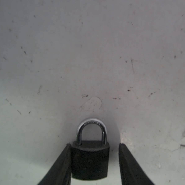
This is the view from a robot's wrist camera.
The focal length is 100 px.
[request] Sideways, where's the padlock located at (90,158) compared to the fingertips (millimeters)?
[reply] left 5 millimeters
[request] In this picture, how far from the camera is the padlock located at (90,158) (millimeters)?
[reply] about 85 millimeters
